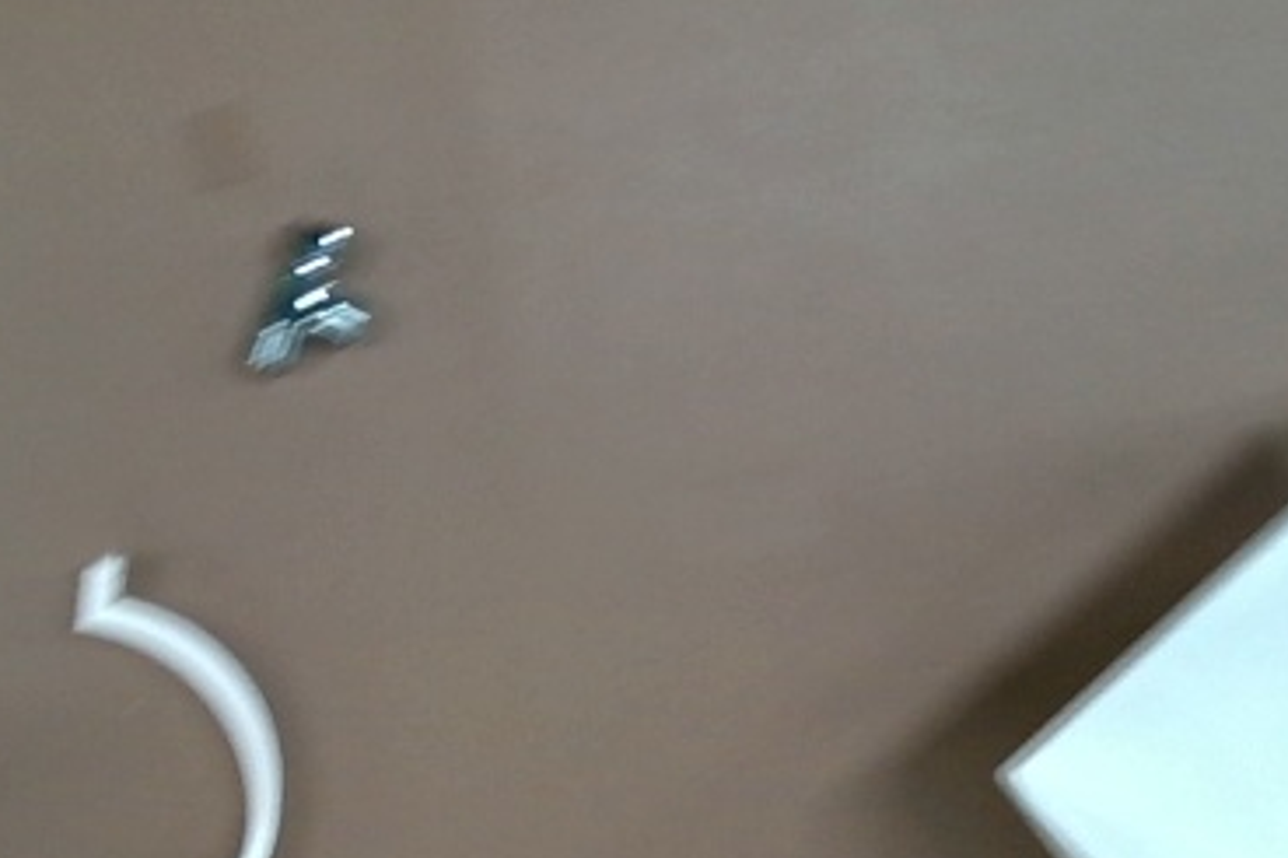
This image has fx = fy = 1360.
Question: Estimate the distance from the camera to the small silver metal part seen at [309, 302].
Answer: approx. 53.1 cm

